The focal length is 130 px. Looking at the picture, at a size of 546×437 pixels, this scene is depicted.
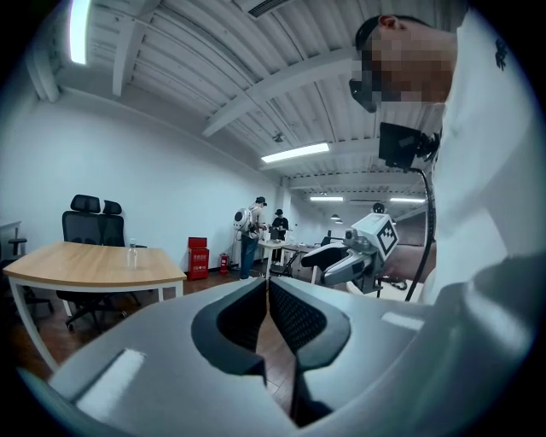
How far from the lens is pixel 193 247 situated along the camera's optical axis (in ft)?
5.81

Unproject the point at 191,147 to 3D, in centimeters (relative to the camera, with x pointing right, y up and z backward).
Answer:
(-122.5, 105.5, -161.0)

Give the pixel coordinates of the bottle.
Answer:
(132, 255)

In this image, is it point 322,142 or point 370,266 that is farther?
point 322,142

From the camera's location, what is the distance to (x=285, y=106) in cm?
141.1

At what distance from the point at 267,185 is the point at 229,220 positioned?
53.77 inches

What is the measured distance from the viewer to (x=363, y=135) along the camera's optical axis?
5.422 ft

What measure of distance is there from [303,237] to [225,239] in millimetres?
2516

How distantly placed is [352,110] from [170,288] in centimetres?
257.9

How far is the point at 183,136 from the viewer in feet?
4.84

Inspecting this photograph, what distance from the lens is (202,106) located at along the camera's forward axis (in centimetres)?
133.6

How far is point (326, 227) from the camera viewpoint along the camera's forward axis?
3815 mm

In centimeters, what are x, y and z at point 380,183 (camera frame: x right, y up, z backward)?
(260.3, 82.8, -252.9)

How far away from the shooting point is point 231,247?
238.3 cm

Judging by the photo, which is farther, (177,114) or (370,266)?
(177,114)

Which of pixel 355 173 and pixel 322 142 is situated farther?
pixel 355 173

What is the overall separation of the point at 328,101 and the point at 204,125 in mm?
1836

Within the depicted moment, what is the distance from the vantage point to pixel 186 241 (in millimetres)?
1705
